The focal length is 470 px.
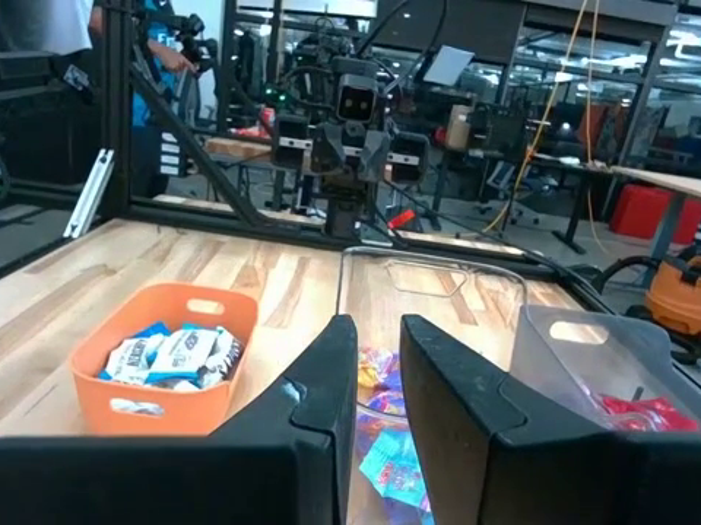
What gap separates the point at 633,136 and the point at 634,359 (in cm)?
476.7

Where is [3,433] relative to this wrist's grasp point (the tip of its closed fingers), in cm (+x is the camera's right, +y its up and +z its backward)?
(-23.4, -9.3, -19.3)

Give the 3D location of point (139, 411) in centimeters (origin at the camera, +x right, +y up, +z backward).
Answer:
(-12.8, -9.1, -28.5)

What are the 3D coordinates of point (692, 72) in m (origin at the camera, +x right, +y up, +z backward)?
(3.176, 1.767, -4.390)

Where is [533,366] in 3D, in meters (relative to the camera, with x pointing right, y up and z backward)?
(0.148, -0.084, -0.386)

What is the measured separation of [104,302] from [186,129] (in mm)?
337

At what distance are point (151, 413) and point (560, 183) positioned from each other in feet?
15.011

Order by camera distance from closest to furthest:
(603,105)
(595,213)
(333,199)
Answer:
(333,199), (603,105), (595,213)

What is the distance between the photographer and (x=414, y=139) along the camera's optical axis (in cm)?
57.7

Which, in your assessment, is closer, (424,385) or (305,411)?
(305,411)

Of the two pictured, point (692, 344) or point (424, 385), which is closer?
point (424, 385)

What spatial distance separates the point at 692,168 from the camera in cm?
441.2

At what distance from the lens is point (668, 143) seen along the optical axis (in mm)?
4412

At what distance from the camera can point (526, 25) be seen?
13.418 ft

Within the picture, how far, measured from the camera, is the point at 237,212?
754 millimetres

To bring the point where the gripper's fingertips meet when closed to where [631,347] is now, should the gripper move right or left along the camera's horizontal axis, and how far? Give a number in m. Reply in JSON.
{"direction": "right", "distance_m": 0.255}

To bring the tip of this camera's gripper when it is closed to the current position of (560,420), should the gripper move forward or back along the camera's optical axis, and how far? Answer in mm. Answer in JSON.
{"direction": "back", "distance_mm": 47}

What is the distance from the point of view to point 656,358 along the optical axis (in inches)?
16.99

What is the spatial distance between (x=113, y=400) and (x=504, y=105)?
4.244m

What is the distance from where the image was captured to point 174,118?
71.2 cm

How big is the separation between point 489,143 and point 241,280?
366.7 centimetres

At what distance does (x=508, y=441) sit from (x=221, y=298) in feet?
1.276

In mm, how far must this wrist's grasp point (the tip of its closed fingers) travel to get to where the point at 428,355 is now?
25

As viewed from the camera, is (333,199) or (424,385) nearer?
(424,385)

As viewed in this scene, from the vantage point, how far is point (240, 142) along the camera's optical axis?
1799mm

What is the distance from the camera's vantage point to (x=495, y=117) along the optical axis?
12.557 ft

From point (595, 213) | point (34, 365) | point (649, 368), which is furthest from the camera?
point (595, 213)
